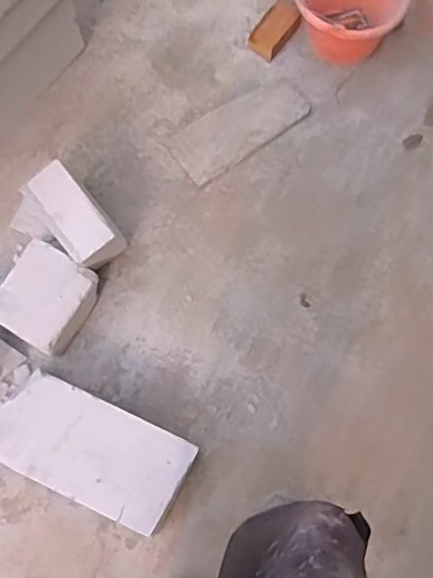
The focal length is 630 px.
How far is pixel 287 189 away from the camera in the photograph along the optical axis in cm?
153.8

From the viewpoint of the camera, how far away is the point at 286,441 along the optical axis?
1.348m

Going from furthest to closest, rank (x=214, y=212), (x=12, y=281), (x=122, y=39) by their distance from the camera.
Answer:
(x=122, y=39) → (x=214, y=212) → (x=12, y=281)

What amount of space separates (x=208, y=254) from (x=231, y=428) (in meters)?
0.409

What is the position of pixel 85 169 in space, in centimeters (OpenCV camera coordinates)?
(-31.4, -28.1, 156.5)

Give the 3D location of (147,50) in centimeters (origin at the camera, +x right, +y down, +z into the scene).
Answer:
(-17.2, -58.9, 166.5)

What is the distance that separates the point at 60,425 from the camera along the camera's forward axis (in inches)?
49.13

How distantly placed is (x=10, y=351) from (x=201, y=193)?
572 mm

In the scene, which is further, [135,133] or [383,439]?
[135,133]

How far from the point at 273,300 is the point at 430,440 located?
468mm

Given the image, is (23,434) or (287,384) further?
(287,384)

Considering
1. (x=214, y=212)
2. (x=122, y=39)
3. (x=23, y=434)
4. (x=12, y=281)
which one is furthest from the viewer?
(x=122, y=39)

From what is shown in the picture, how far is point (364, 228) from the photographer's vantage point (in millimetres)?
1496

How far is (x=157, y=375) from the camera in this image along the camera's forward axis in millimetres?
1386

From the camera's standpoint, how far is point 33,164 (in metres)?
1.548

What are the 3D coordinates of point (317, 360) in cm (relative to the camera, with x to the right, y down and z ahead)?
(22.6, 16.3, 139.5)

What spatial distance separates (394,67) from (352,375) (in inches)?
31.60

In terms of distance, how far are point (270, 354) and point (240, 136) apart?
1.765 ft

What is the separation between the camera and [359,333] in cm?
140.9

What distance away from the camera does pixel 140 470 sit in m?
1.218

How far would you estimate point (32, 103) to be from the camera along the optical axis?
1.564m

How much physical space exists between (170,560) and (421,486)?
56.4 cm

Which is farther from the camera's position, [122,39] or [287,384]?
[122,39]
